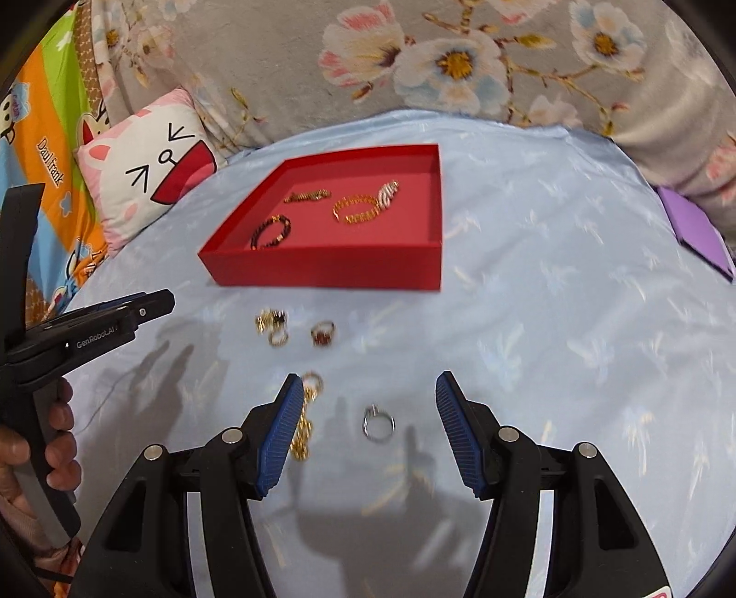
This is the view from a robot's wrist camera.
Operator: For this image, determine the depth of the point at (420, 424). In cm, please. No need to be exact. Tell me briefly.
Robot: The point at (420, 424) sits 17 cm from the camera.
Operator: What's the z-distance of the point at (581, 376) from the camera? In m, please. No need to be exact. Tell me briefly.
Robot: The point at (581, 376) sits 0.16 m from the camera.
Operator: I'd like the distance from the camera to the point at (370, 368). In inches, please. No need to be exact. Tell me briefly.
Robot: From where the picture was taken, the point at (370, 368) is about 8 in away.
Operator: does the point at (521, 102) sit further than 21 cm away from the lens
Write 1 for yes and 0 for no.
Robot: 1
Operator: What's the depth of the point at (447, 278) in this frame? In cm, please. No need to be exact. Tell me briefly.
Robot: The distance from the camera to the point at (447, 278) is 25 cm.
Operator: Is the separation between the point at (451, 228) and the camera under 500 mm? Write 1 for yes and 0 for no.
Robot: 1
